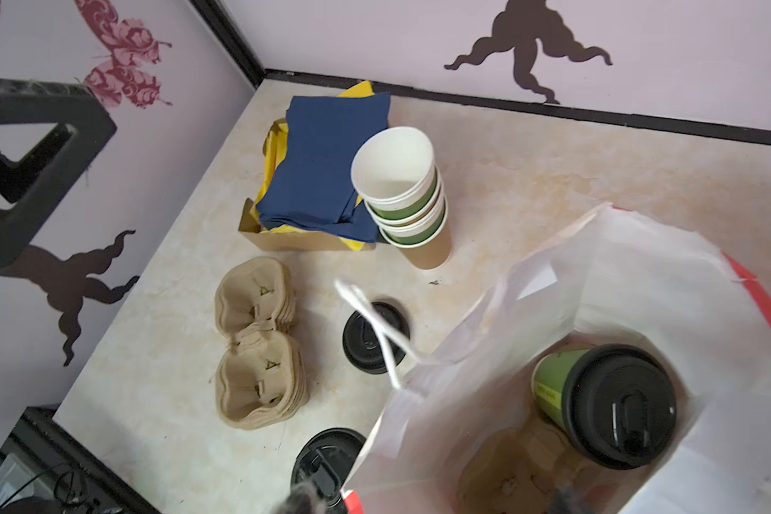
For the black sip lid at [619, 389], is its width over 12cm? No.
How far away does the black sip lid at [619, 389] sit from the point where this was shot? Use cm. It's 26.4cm away.
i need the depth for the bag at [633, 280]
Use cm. That's 24.4cm.
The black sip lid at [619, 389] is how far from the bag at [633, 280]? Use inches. 3.0in or so.
